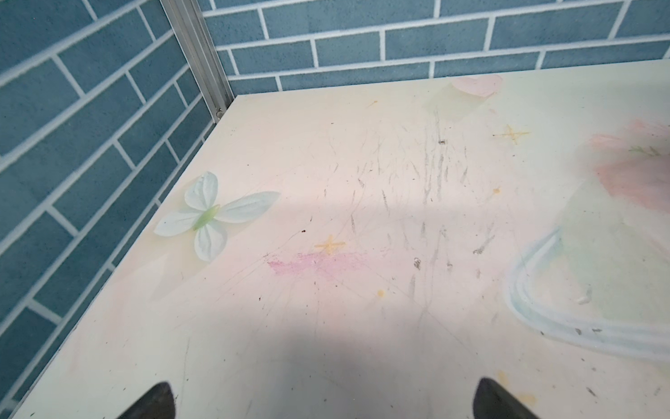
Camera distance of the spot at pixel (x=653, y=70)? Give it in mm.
Approx. 322 mm
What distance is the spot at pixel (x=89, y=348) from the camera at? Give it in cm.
Approx. 20.1 cm
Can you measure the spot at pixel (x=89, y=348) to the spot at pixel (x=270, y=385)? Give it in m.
Approx. 0.136 m
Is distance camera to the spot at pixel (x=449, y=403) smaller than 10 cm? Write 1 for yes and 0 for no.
0
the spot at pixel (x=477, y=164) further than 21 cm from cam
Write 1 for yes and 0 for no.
1
